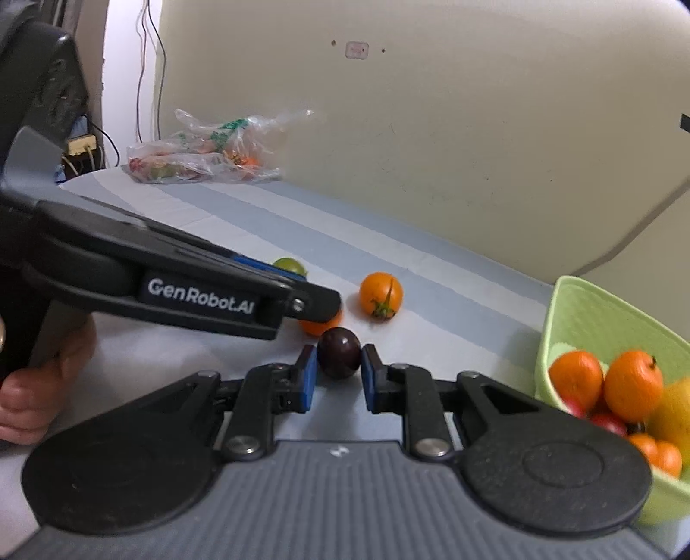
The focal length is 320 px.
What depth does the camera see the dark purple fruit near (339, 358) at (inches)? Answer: 5.5 in.
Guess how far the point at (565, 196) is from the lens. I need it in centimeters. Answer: 28.4 cm.
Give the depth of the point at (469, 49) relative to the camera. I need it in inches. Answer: 10.6 in.
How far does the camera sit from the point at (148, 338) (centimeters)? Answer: 17.2 cm.
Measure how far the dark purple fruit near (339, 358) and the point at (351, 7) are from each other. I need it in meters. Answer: 0.431 m.
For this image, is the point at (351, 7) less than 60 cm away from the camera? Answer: Yes.
